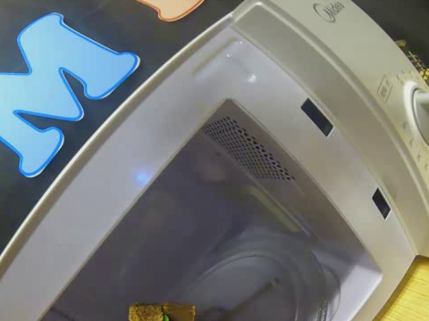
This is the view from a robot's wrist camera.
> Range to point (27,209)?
About 458 millimetres
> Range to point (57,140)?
About 493 millimetres
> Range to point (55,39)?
About 507 millimetres
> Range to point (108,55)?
About 537 millimetres
